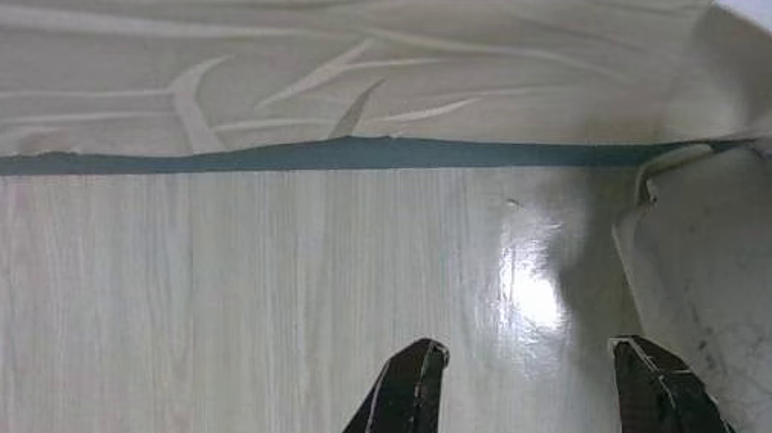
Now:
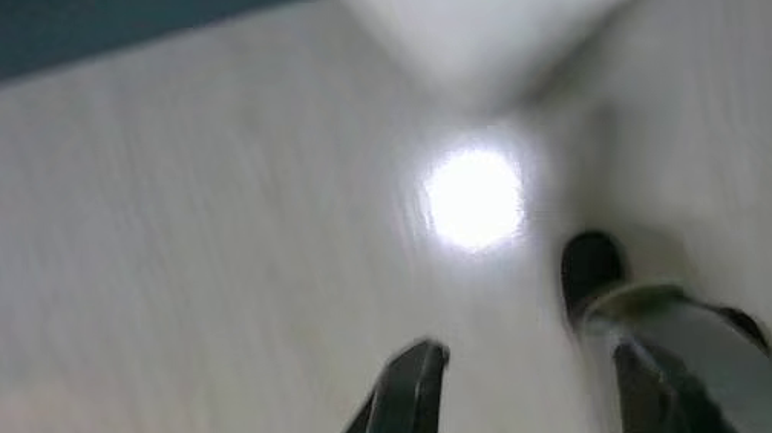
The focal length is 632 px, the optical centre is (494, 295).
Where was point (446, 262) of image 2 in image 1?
out of view
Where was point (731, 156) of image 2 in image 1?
out of view
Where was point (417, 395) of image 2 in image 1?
on the gripper
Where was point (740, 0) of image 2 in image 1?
out of view
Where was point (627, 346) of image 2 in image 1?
on the gripper
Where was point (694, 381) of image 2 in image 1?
on the gripper
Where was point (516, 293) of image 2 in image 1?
out of view
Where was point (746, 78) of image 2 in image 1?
out of view
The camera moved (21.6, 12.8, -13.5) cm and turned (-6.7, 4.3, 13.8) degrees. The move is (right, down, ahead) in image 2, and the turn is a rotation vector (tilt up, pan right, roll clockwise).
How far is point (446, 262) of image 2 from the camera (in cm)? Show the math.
Match in image 1: out of view, so can't triangulate
Estimated depth ≈ 68.3 cm
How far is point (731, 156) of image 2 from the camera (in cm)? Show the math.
Match in image 1: out of view, so can't triangulate
Estimated depth ≈ 65.0 cm
